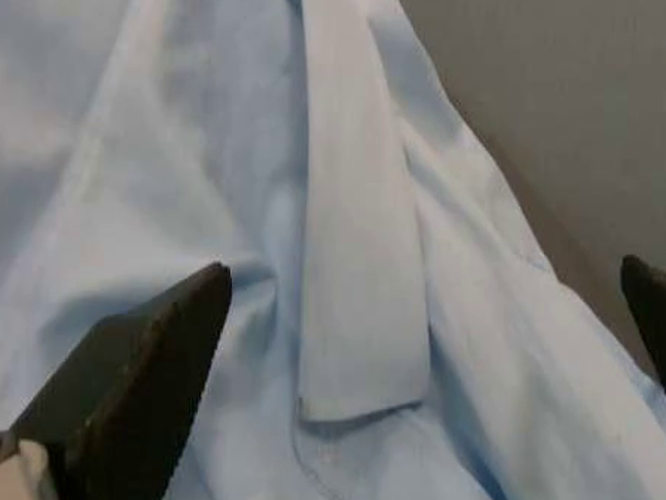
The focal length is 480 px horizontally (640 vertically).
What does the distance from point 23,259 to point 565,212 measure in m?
0.460

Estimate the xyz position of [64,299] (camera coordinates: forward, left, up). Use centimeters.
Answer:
(15.5, 8.1, -1.2)

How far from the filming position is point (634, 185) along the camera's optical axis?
43.2 cm

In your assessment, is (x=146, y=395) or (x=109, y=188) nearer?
(x=146, y=395)

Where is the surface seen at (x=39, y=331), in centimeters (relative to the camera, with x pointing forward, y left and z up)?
(15.3, 8.7, -1.8)

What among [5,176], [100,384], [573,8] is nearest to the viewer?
[100,384]

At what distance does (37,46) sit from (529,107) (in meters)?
0.425

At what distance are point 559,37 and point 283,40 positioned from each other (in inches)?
13.48

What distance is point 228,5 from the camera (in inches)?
8.21

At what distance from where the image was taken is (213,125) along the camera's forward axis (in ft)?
0.643

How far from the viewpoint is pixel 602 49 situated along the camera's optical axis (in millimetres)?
423

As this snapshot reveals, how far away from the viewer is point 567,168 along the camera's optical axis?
1.525 feet

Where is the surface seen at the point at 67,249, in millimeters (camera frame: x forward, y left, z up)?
(162, 83, 0)

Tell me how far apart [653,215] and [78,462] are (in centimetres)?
49.4

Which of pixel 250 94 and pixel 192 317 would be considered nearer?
pixel 192 317

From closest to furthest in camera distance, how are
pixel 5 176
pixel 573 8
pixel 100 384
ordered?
pixel 100 384
pixel 5 176
pixel 573 8

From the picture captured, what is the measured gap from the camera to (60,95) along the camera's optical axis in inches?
6.84

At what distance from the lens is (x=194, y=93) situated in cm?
19.5

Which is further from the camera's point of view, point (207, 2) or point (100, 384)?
point (207, 2)

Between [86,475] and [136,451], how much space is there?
0.040 ft

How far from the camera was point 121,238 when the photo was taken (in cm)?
16.7

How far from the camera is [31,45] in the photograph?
0.572 feet
